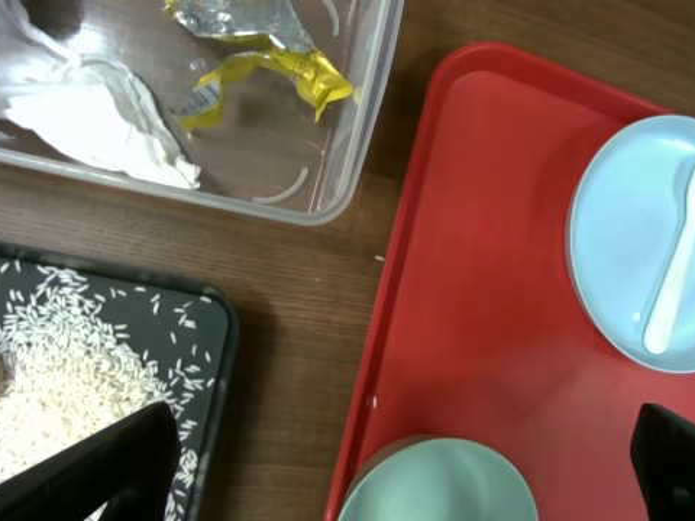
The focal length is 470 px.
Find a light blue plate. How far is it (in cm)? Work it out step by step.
Pixel: (629, 203)
Opposite edges: (674, 116), (674, 371)
Apparent span = 371 - 116 = 255 px
Actual span ≈ 18.5 cm
Depth = focal length · actual span / apparent span = 470 · 18.5 / 255 = 34.1 cm
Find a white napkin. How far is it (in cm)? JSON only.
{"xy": [68, 94], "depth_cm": 23.8}
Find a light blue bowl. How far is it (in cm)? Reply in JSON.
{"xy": [445, 479], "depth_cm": 29.5}
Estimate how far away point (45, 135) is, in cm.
23.3
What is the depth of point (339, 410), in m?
0.292
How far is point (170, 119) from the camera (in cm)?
27.2
